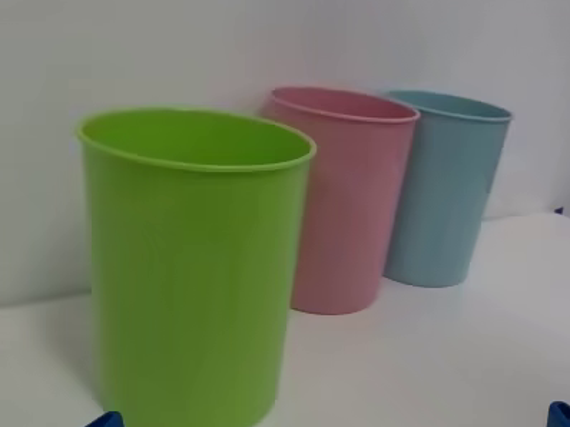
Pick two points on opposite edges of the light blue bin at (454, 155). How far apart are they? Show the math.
Physical size ≈ 26.6 cm
Edges: (446, 286), (449, 95)
Size in pixels = √((449 − 446)² + (286 − 95)²) = 191 px
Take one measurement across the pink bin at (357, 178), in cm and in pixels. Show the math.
Physical size ≈ 26.9 cm
Edges: (296, 309), (346, 91)
Size in pixels = √((346 − 296)² + (309 − 91)²) = 224 px
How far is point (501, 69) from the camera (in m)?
0.850
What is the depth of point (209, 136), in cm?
47.3
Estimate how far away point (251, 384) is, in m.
0.430
